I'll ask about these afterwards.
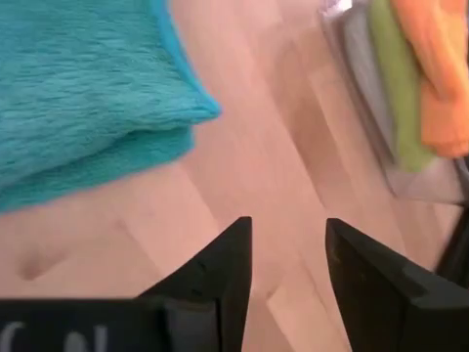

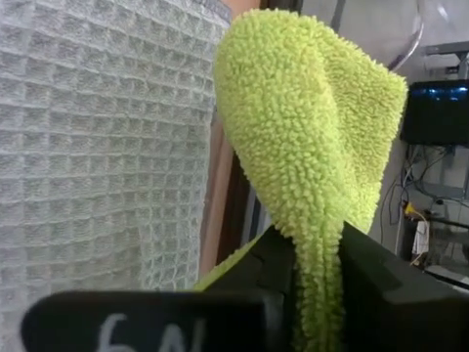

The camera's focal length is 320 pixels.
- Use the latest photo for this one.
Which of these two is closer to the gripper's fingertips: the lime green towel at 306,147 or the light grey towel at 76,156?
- the lime green towel
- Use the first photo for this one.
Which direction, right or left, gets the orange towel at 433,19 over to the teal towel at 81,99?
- left
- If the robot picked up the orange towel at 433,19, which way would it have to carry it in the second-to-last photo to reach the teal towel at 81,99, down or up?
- down
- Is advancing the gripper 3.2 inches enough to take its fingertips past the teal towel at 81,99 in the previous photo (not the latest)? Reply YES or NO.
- YES
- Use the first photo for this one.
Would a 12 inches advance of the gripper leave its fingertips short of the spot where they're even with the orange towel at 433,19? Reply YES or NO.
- NO
